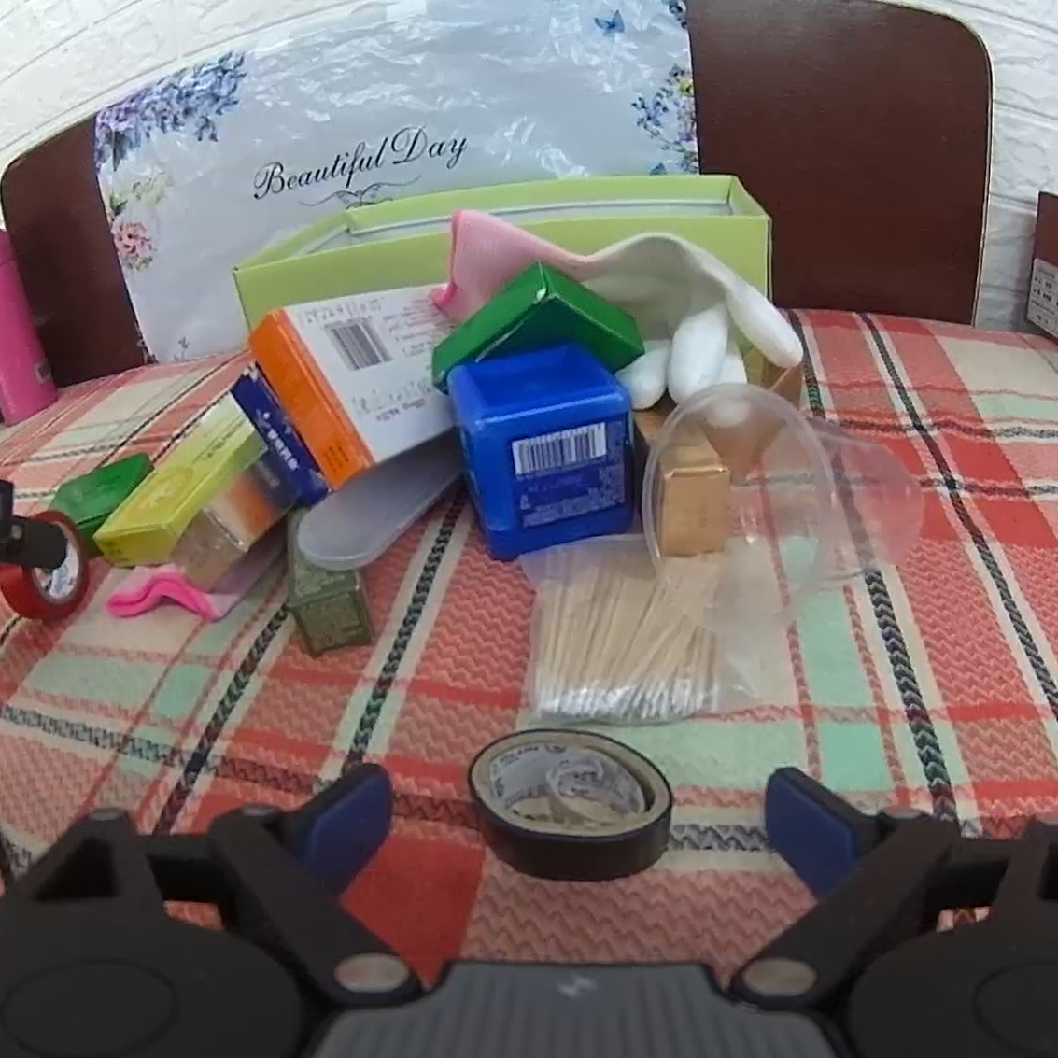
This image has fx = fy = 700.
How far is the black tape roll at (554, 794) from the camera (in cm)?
14.9
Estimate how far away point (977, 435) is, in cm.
28.7
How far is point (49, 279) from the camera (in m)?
0.462
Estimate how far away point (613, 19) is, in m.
0.323
